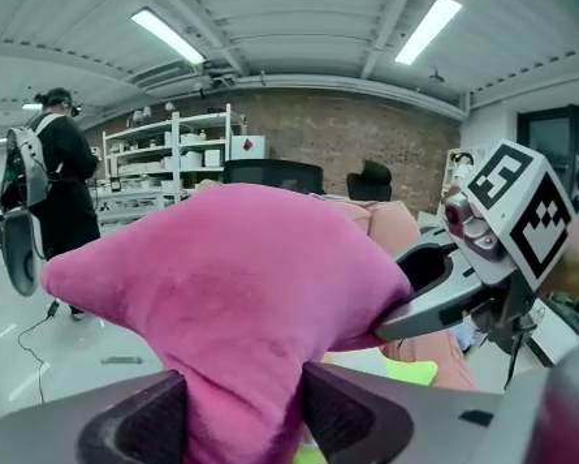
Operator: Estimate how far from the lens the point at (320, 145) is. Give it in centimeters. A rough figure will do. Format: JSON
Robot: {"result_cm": 331}
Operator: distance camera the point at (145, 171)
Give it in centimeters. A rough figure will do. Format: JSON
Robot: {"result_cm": 305}
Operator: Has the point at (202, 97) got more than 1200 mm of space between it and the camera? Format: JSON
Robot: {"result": true}
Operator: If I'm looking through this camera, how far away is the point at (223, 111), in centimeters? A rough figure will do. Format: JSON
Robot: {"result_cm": 278}
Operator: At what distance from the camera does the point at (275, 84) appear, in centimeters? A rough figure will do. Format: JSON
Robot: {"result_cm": 291}
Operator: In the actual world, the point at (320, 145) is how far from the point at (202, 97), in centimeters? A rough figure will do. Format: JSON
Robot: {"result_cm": 216}
